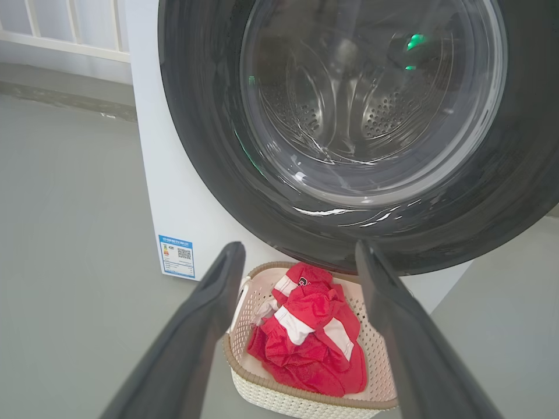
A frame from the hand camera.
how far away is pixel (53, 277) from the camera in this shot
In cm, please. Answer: 64.9
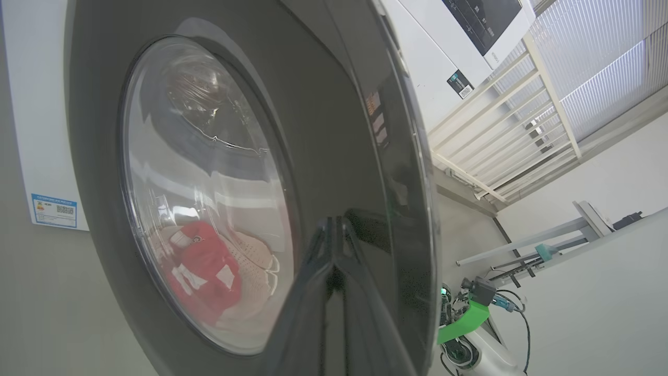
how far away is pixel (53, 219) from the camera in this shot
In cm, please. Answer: 39.8
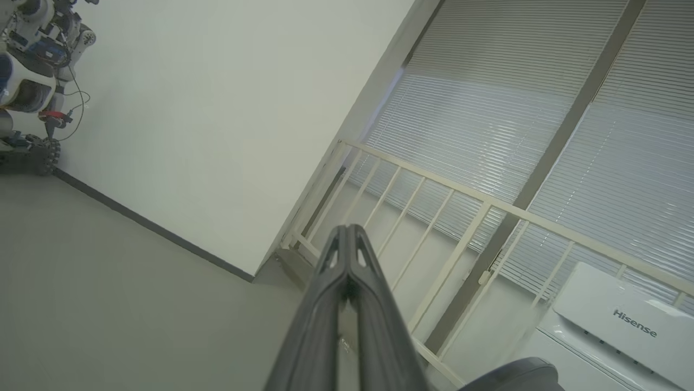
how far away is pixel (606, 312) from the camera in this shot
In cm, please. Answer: 39.8
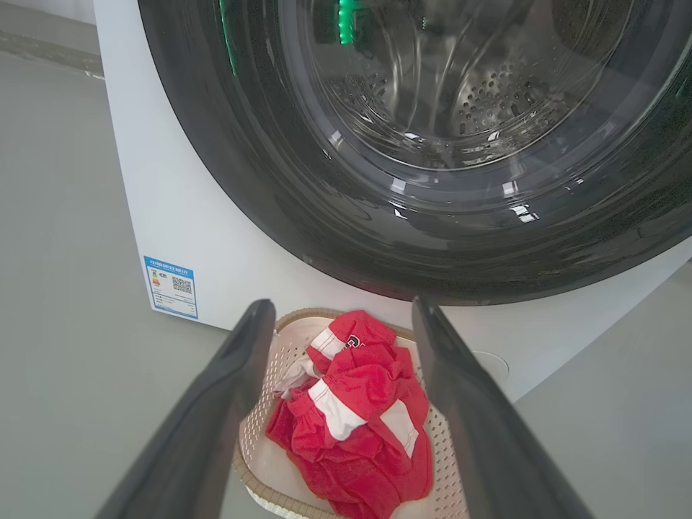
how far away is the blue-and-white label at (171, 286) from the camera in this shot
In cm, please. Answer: 52.2
